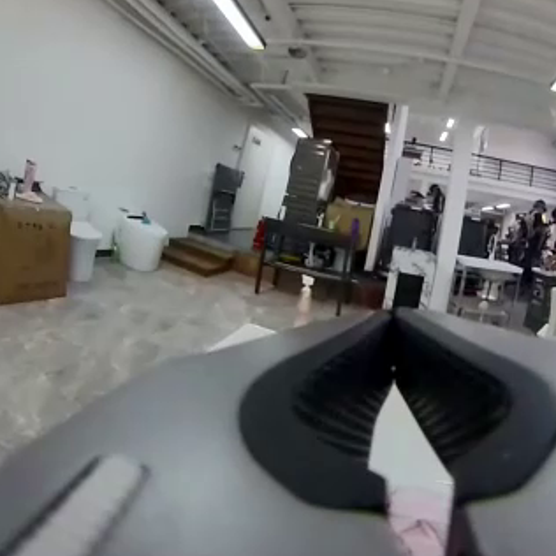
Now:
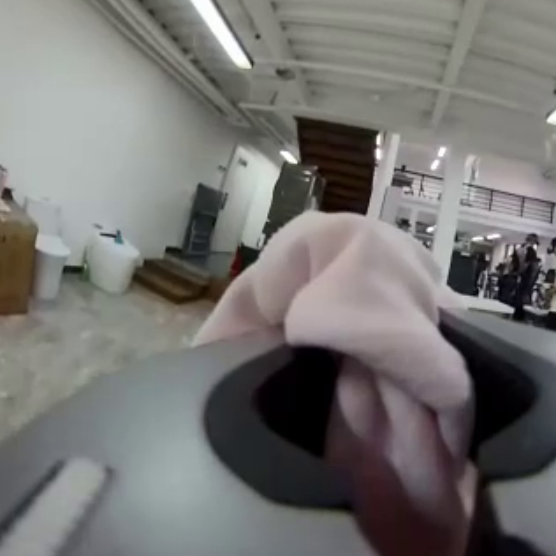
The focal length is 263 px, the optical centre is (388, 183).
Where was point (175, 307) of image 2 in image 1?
[203, 279]
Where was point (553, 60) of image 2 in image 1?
[555, 31]
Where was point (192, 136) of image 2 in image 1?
[207, 119]
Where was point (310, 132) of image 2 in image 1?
[322, 108]
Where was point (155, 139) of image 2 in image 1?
[173, 124]
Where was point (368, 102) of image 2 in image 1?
[378, 76]
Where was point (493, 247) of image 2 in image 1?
[503, 216]
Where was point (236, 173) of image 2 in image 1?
[251, 151]
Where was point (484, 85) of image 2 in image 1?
[490, 56]
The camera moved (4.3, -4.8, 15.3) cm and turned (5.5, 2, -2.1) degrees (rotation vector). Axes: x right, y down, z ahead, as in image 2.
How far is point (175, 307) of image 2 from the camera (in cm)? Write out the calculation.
In image 1: (203, 279)
Lens distortion: too large to triangulate
Estimated depth ~ 218.3 cm
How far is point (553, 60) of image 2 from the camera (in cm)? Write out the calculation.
In image 1: (555, 31)
Lens distortion: too large to triangulate
Estimated depth ~ 187.1 cm
